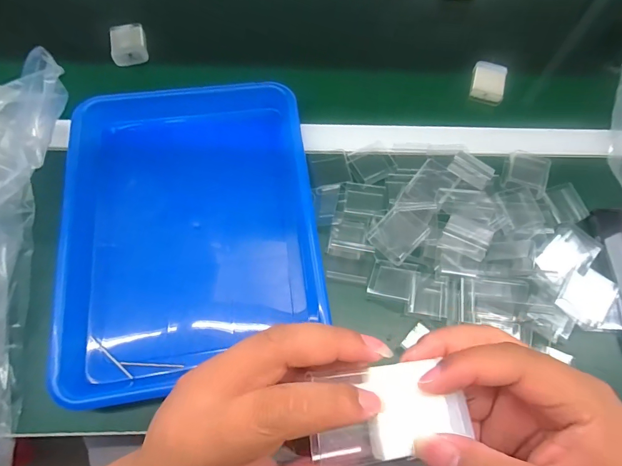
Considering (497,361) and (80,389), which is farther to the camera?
(80,389)

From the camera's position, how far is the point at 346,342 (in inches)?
6.73

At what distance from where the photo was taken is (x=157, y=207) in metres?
0.413

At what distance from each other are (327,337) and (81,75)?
48.2 cm

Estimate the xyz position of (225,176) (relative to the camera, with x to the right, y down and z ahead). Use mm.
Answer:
(-99, -65, 438)

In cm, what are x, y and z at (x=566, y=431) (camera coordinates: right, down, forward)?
(11.2, 8.8, 15.3)

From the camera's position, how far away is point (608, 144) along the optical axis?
0.441 m

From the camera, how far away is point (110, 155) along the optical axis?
0.425 meters

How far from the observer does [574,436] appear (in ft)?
0.491

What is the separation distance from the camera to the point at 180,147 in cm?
44.7

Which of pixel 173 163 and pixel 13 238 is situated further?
pixel 173 163

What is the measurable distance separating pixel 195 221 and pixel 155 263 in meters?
0.061

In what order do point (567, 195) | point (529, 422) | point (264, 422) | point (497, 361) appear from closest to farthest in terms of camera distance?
point (264, 422)
point (497, 361)
point (529, 422)
point (567, 195)

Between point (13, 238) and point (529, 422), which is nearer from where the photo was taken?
point (529, 422)

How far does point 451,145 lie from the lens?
0.444 m

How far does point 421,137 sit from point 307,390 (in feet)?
1.268

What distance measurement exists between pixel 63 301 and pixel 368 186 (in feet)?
1.066

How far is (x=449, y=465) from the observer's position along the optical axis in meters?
0.149

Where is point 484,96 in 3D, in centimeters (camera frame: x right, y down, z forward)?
(22.8, -17.7, 48.3)

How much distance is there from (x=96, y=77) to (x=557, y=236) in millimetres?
572

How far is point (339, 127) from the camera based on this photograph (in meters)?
0.473

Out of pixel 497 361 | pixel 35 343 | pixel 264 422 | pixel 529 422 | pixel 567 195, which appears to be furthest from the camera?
pixel 567 195
